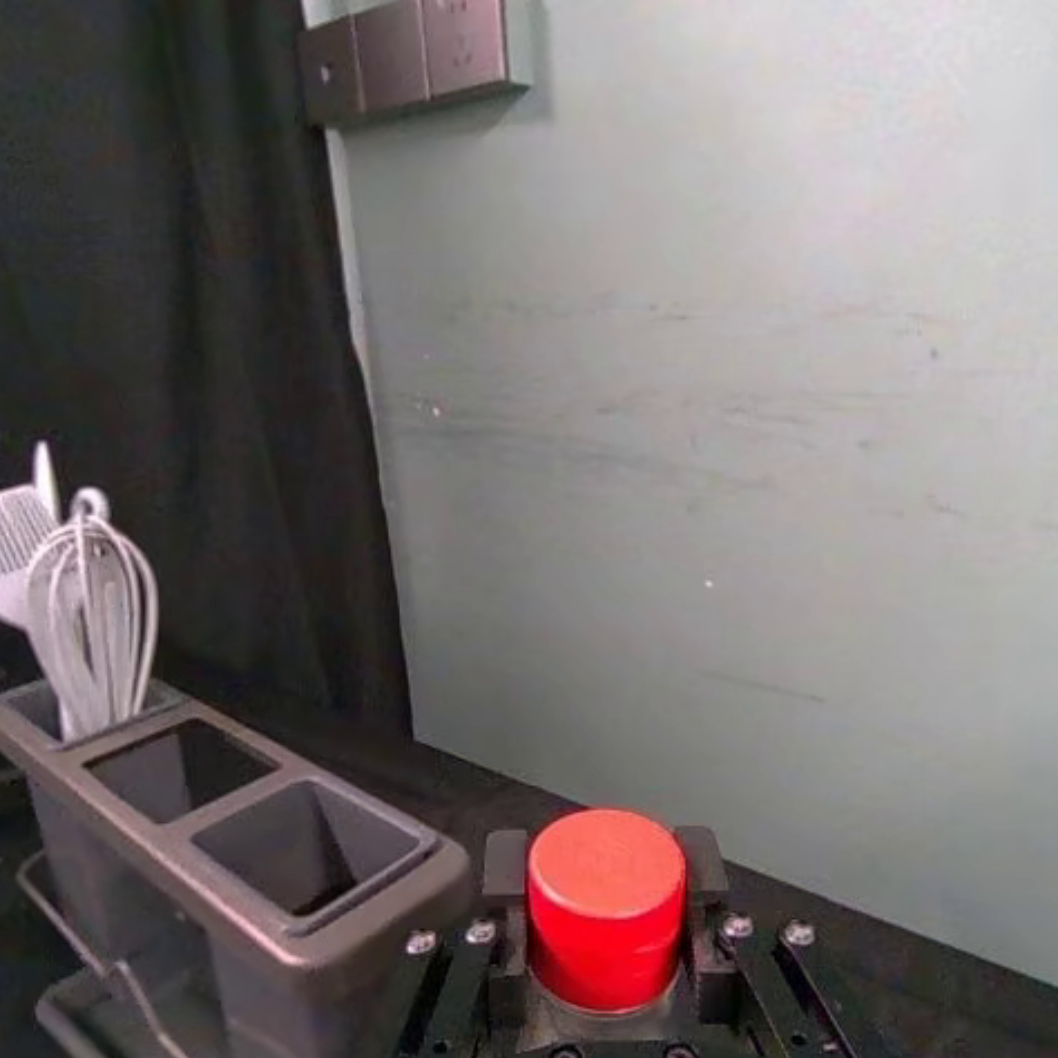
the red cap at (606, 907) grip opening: 0.024 m
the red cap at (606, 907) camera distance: 0.126 m
